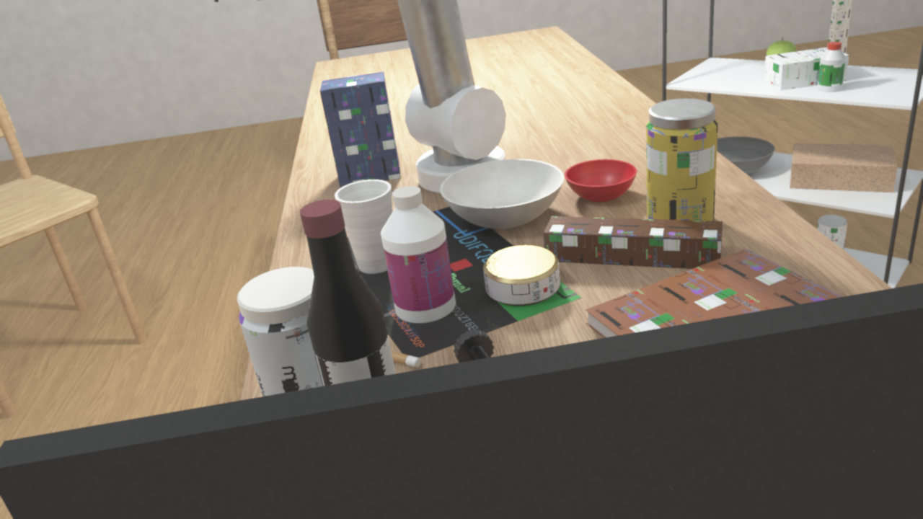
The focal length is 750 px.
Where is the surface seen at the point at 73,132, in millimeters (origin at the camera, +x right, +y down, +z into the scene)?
(-2073, -677, 4034)

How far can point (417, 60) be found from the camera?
3.501 feet

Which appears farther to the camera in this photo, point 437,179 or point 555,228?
point 437,179

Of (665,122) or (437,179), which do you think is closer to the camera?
(665,122)

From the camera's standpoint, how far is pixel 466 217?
984 millimetres

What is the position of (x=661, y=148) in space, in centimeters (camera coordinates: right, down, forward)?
(23.5, -13.1, 88.5)

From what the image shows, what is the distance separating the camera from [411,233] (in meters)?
0.781

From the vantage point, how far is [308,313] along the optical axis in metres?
0.580

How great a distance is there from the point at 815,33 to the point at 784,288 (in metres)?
3.991

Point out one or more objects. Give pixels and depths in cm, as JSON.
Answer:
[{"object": "can", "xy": [521, 275], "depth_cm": 82.0}, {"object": "box", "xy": [360, 127], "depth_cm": 117.1}]

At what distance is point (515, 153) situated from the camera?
4.105 feet

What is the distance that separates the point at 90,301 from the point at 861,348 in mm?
2547

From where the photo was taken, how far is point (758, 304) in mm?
748

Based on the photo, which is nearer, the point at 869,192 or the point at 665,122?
the point at 665,122

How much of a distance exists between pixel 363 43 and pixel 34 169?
2.393 metres

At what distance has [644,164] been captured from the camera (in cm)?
114.4

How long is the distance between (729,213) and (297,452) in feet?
2.478

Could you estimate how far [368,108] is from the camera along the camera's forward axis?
1.158m
